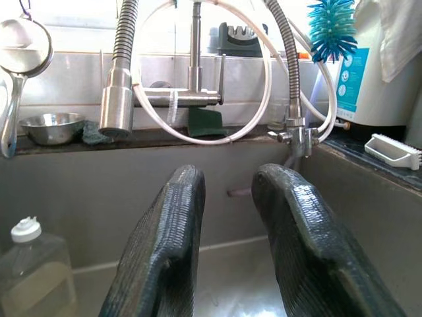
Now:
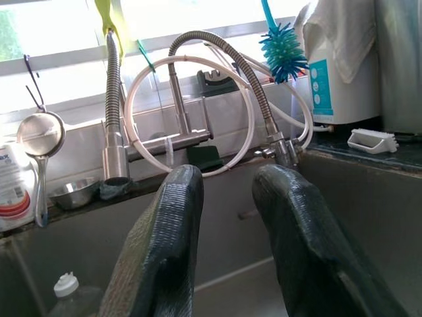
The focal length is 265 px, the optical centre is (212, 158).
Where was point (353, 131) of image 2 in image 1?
[373, 135]
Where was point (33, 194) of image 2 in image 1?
[2, 116]
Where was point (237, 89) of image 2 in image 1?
[260, 56]
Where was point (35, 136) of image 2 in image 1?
[14, 47]
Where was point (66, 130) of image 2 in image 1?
[54, 50]
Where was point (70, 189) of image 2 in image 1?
[49, 123]
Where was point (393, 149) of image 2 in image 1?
[416, 167]
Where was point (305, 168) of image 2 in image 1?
[310, 160]
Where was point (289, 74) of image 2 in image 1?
[332, 54]
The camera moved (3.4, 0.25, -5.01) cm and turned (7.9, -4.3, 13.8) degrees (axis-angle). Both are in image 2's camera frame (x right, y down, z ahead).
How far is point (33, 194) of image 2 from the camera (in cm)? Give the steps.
In image 1: (2, 116)
Lens distortion: small
With the camera's turn undone = (2, 116) rotated by (-7.9, 4.3, -13.8) degrees = (33, 200)
Shift in y = 200 - 194 = 6 px, too small to triangulate
Depth ≈ 42.4 cm
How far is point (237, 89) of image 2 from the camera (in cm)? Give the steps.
In image 1: (260, 56)
Lens distortion: small
With the camera's turn undone = (260, 56) rotated by (-7.9, 4.3, -13.8) degrees = (257, 84)
Shift in x = 257 - 237 = 20 px
Pixels from centre = 257 - 212 = 45 px
Depth = (focal length * move right - pixels from centre * move ahead) / shift = (265 * 3.4 - 45 * (-5.01)) / 20 = (901 - (-225.45)) / 20 = 1126.45 / 20 = 56.3 cm
